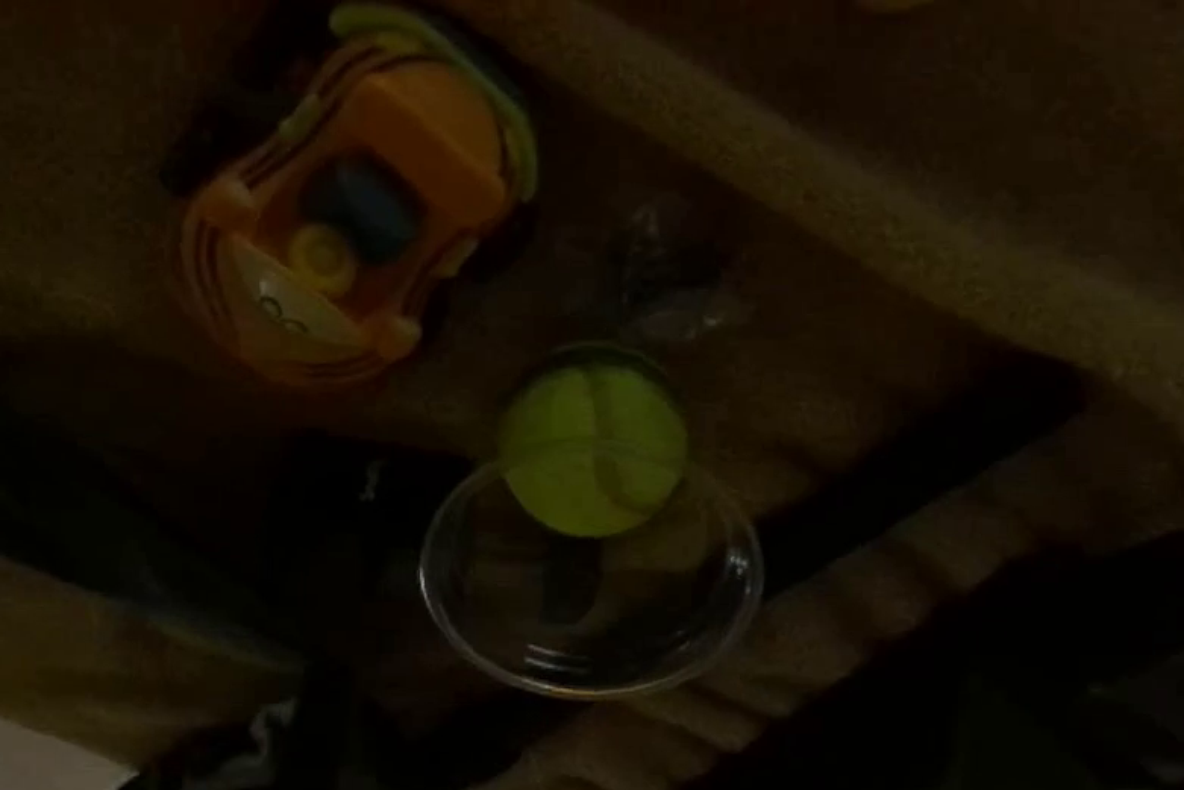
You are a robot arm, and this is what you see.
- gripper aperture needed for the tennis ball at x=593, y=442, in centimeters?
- 6.0 centimeters
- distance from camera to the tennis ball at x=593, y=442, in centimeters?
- 34.9 centimeters
